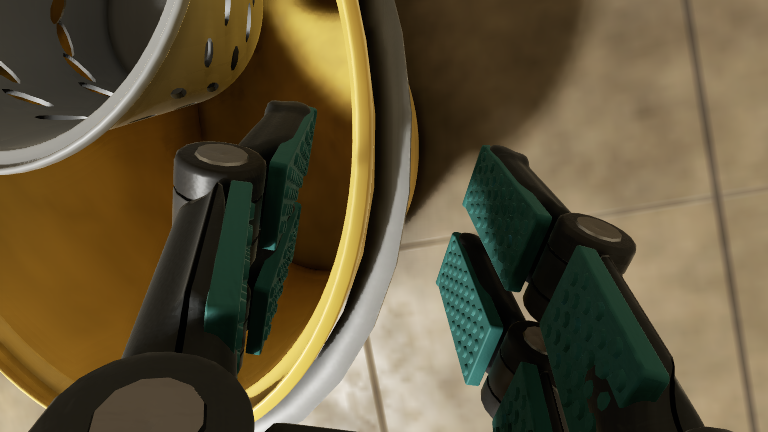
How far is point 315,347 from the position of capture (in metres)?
0.198

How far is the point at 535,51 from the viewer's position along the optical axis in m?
0.414

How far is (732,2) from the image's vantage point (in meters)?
0.375

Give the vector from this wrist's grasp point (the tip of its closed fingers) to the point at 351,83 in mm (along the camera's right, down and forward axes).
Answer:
(-14, -60, 67)

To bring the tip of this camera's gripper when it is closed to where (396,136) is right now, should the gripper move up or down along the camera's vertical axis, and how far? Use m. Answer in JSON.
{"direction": "up", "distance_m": 0.039}

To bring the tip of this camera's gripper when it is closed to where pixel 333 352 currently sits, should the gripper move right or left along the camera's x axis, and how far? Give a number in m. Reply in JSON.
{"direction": "left", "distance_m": 0.024}

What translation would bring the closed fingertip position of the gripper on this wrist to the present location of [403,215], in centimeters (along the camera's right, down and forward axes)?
(0.9, -0.4, 8.0)

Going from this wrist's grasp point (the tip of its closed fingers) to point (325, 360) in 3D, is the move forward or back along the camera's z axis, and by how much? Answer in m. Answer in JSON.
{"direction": "forward", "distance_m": 0.090}

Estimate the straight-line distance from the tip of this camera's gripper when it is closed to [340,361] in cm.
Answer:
11.2

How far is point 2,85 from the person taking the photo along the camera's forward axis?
0.866 feet

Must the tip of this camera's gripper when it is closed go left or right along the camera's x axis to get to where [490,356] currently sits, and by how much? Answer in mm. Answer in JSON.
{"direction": "right", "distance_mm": 26}

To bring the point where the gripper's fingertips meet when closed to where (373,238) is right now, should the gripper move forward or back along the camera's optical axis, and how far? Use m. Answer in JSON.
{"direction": "forward", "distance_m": 0.081}

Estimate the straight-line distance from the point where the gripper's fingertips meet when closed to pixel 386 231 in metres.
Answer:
0.080

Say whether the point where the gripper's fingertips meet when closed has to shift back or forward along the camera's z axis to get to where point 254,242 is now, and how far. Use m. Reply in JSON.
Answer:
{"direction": "back", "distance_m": 0.038}

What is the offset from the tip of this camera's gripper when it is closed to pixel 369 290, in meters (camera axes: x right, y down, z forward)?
(-0.007, 0.030, 0.083)

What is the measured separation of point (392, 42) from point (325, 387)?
0.161m

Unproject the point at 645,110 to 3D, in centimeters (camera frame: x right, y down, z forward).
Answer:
(22.3, -9.0, 39.7)

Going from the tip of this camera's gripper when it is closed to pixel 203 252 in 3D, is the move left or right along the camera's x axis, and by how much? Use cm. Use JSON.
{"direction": "left", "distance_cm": 2.3}
